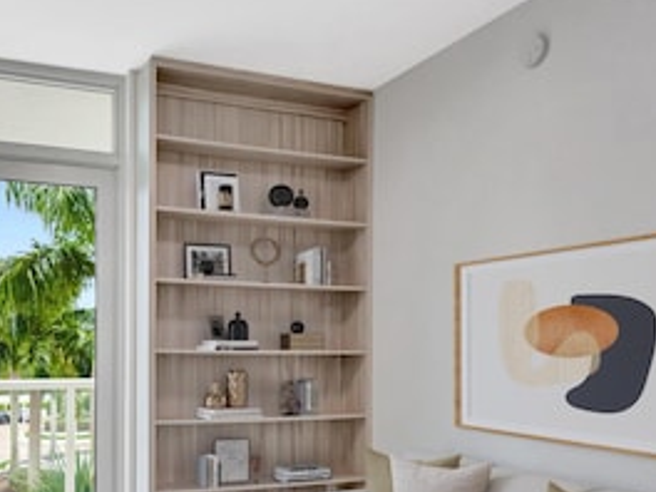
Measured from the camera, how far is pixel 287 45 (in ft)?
13.7

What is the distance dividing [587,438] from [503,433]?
489mm

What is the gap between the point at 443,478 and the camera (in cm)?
339

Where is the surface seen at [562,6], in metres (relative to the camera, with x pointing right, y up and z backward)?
(0.97, 1.00, -3.62)

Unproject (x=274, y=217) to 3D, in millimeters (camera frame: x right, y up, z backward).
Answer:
(-329, 153, -4491)

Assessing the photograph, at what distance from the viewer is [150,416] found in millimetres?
3953

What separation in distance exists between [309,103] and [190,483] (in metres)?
2.46

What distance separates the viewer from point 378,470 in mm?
3675

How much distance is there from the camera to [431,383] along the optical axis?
13.6 ft

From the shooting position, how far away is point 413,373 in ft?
14.1

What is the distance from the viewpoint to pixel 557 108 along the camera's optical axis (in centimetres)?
360

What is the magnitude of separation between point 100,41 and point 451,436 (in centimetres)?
273

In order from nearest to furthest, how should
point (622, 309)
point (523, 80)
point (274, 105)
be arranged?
point (622, 309) < point (523, 80) < point (274, 105)

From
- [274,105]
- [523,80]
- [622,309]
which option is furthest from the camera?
[274,105]

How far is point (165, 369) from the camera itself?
426cm

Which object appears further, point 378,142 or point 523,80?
point 378,142

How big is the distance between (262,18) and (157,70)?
2.61ft

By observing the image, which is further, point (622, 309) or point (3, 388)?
point (3, 388)

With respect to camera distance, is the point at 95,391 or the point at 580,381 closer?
the point at 580,381

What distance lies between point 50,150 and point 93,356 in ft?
3.97

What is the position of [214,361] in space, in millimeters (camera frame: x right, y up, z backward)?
(-679, -691, -4423)

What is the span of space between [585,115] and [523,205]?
469 mm

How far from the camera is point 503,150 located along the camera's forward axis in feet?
12.7
